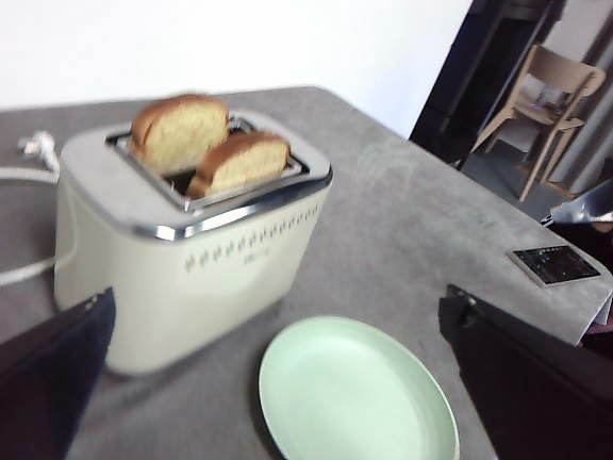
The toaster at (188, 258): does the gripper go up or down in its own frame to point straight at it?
Go down.
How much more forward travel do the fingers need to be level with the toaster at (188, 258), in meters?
The toaster at (188, 258) is 0.224m ahead.
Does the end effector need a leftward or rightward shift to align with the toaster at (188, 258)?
It's left for the toaster at (188, 258).
